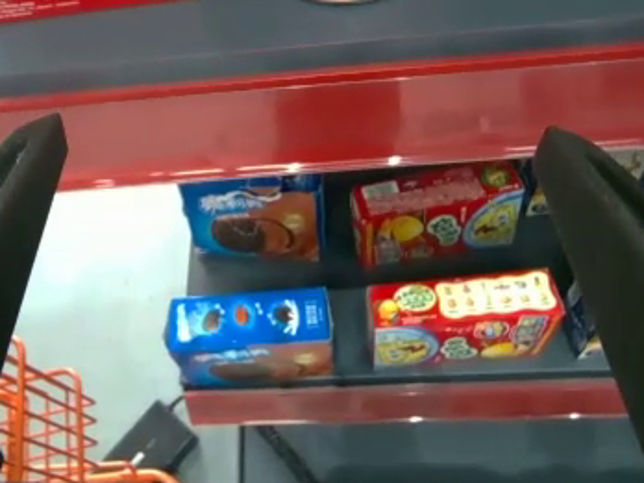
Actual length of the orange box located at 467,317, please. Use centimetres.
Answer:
15.1 cm.
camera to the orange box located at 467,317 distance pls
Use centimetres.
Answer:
48.9 cm.
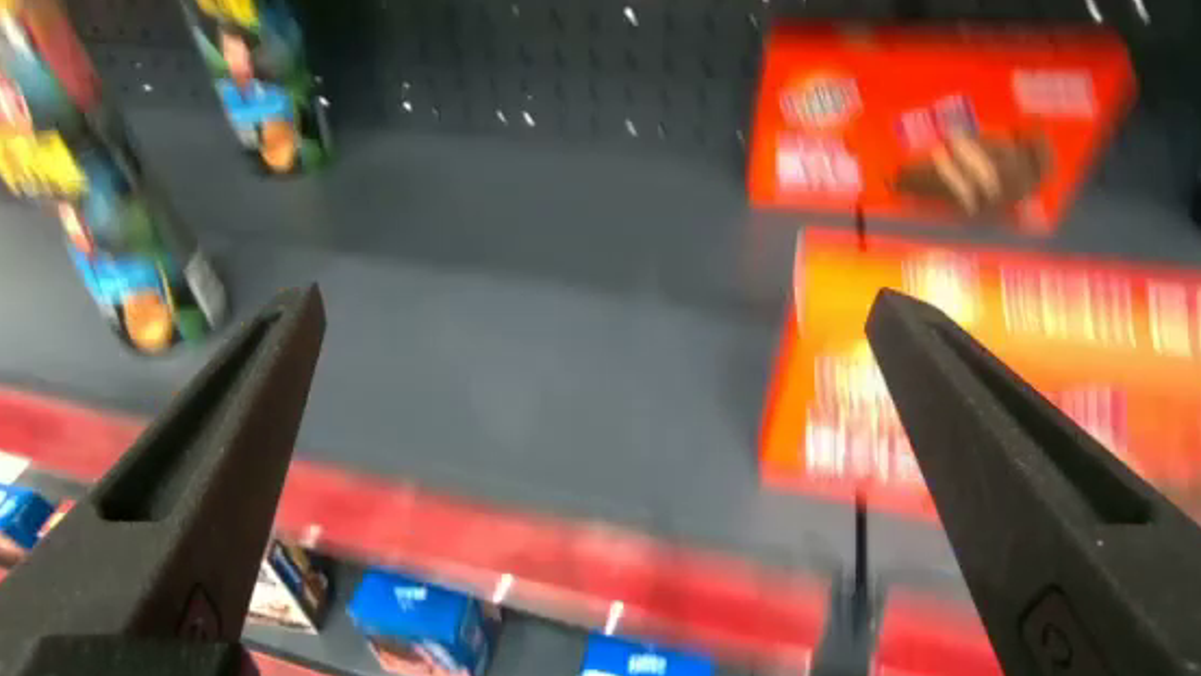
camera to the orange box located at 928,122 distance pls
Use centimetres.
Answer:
40.3 cm.
